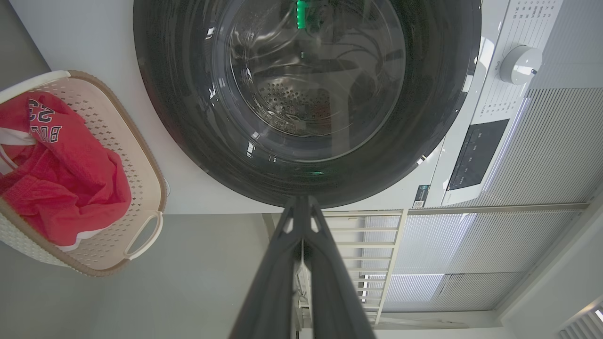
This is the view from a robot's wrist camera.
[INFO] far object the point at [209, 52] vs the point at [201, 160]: point at [201, 160]
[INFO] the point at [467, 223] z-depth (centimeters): 204.0
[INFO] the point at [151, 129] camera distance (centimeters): 43.0
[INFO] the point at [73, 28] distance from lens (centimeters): 32.8
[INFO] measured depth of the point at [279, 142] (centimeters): 46.6
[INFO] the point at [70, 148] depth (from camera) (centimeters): 30.6
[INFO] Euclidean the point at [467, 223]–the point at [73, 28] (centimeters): 257.3
